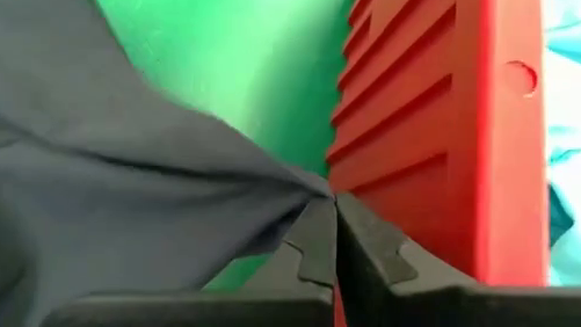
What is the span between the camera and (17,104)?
0.705 ft

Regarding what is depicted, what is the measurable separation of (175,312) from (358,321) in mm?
53

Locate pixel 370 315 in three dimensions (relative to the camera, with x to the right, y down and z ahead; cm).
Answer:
(1.5, 2.8, 7.0)

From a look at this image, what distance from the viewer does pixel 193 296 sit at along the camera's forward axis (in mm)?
35

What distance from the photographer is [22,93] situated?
0.217 meters

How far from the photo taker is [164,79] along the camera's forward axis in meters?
0.266

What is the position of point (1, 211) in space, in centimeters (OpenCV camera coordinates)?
(-16.0, 2.7, 20.7)

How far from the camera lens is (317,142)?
0.282m

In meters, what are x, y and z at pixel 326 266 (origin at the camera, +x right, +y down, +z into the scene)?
(0.006, 0.018, 0.066)

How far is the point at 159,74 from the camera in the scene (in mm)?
265

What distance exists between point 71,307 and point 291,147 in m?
0.247

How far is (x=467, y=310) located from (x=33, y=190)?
23.7 cm

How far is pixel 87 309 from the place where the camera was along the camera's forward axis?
0.034 m

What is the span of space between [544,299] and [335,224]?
2.03 inches

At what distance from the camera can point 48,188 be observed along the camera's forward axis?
0.694 feet

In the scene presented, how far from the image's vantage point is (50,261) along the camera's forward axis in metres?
0.211
